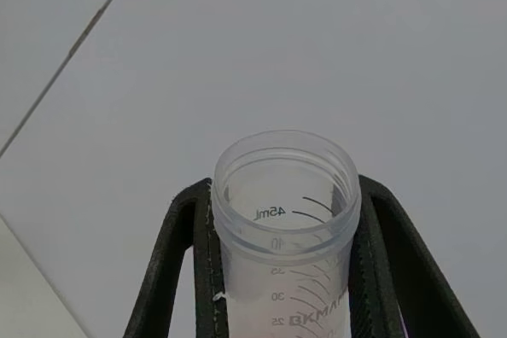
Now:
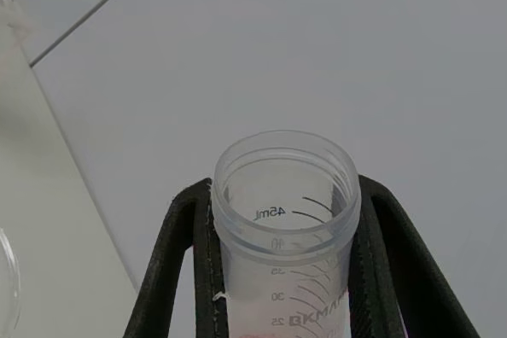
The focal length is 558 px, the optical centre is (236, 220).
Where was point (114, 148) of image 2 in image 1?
[68, 246]
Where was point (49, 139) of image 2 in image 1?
[6, 252]
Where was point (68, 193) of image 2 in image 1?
[33, 299]
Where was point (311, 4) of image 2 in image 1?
[210, 78]
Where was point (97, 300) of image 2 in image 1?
out of view
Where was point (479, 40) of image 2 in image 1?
[366, 82]
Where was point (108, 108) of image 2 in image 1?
[55, 210]
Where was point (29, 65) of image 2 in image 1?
out of view
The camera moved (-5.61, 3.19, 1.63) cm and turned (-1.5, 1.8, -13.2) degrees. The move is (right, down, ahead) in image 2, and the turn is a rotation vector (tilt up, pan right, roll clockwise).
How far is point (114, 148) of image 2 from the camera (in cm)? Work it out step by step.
In image 1: (68, 246)
Lens distortion: small
Corrected for the turn = (68, 246) rotated by (1.5, -1.8, 13.2) degrees = (49, 190)
Shift in x = 49 − 114 = -65 px
Pixels from centre = 49 − 236 = -187 px
Depth = (focal length × move right − pixels from centre × move ahead) / shift = (558 × (-5.61) − (-187) × 1.63) / (-65) = (-3130.38 − (-304.81)) / (-65) = -2825.57 / (-65) = 43.5 cm
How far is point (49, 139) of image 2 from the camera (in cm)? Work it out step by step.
In image 1: (6, 252)
Lens distortion: small
Corrected for the turn = (6, 252) rotated by (1.5, -1.8, 13.2) degrees = (-14, 182)
Shift in x = -14 − 49 = -63 px
Pixels from centre = -14 − 236 = -250 px
Depth = (focal length × move right − pixels from centre × move ahead) / shift = (558 × (-5.61) − (-250) × 1.63) / (-63) = (-3130.38 − (-407.5)) / (-63) = -2722.88 / (-63) = 43.2 cm
